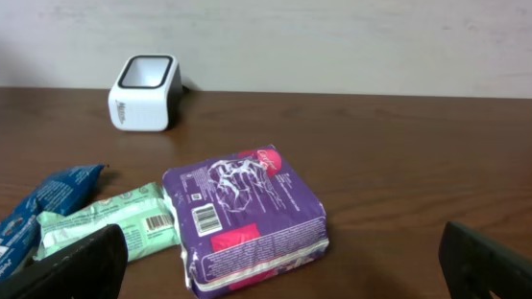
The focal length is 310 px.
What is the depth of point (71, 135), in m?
0.467
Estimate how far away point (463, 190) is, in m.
0.374
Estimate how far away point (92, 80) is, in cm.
61.3
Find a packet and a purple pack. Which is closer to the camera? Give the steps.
Packet: pixel (134, 209), depth ≈ 29.0 cm
Purple pack: pixel (250, 218), depth ≈ 25.2 cm
Compare the depths: 25.2 < 29.0
Closer to the camera: purple pack
